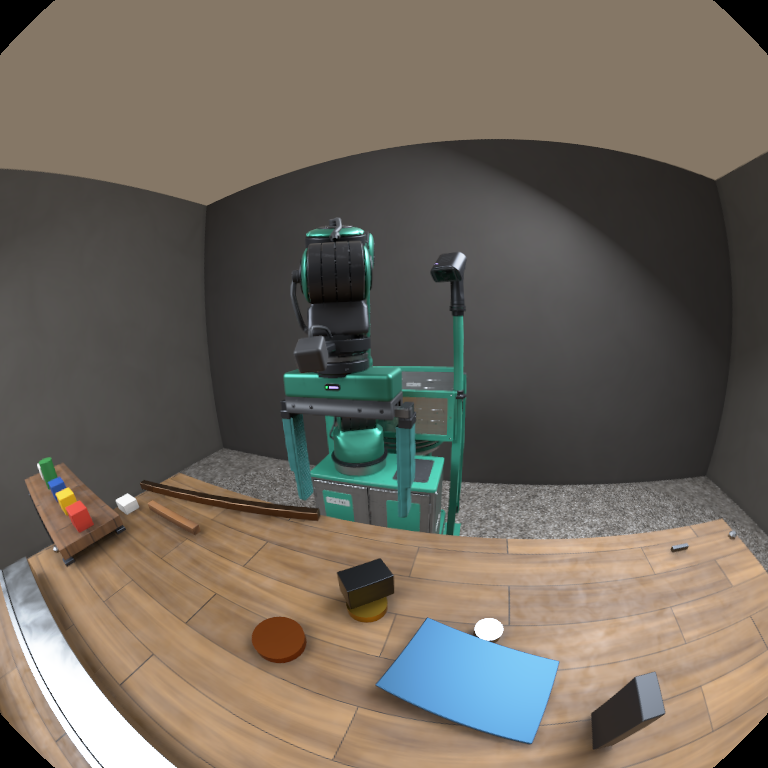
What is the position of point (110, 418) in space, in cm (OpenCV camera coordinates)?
(-211.8, 26.7, 167.9)

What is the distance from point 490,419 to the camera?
206.9 cm

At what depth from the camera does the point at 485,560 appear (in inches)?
19.85

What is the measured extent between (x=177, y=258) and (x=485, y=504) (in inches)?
129.90

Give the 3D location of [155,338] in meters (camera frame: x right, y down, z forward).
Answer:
(-1.972, -0.393, 2.098)

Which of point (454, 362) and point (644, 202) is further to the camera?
point (644, 202)

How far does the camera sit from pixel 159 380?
7.100ft

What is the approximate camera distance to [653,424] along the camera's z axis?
1.676 metres

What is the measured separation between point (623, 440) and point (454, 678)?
2.298 meters

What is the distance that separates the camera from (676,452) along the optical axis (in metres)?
1.629

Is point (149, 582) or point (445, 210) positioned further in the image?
point (445, 210)

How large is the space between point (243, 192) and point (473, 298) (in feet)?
7.539

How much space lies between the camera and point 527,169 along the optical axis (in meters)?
1.599

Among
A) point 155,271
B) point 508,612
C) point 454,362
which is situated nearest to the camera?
point 508,612

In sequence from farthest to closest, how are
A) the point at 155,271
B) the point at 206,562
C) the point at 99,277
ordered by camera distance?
the point at 155,271 → the point at 99,277 → the point at 206,562

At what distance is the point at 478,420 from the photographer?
209.7 centimetres

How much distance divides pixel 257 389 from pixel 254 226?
4.876 ft

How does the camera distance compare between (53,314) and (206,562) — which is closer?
(206,562)

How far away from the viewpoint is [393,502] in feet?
2.769

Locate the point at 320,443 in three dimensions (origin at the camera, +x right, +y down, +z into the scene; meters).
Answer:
(-0.542, 0.508, 2.531)

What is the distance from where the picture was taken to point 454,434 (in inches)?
38.80

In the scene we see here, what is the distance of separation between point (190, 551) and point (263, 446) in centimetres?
237.2

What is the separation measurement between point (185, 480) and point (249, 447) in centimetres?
215.1
